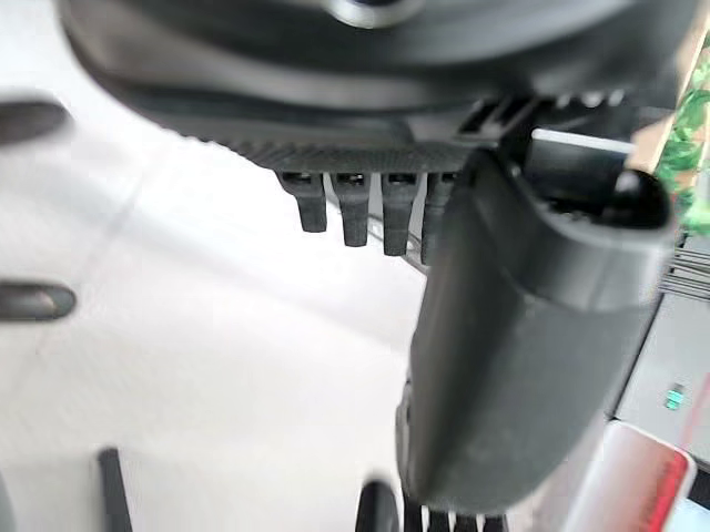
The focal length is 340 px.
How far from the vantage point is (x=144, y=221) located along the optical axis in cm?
56.3

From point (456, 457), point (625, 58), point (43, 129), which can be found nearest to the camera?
point (625, 58)

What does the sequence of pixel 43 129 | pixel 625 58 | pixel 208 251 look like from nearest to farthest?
pixel 625 58 < pixel 43 129 < pixel 208 251

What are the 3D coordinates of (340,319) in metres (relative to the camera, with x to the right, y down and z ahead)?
(-0.088, 0.117, 0.899)

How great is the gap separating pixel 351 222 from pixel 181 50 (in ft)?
0.355

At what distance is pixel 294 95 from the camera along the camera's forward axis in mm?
51

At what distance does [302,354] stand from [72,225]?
516mm

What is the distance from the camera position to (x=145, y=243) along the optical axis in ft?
1.875

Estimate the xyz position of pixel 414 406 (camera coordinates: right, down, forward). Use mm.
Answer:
(10, 30, 78)

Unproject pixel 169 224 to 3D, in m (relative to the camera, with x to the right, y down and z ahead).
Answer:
(-0.357, -0.091, 0.586)

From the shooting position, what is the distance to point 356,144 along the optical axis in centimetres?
6.2

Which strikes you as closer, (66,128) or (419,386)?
(419,386)

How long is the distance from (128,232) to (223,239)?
5.94 inches

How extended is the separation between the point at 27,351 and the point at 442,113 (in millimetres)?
713

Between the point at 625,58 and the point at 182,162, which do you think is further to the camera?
the point at 182,162

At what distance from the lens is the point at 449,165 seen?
0.232ft

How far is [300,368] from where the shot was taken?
0.847 metres

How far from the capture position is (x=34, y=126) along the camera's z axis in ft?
1.496

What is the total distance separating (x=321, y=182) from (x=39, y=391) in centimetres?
67.7

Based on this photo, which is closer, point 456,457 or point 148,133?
point 456,457

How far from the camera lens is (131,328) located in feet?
1.916

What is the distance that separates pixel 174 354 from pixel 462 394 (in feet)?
2.327

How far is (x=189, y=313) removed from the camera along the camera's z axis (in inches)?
25.18
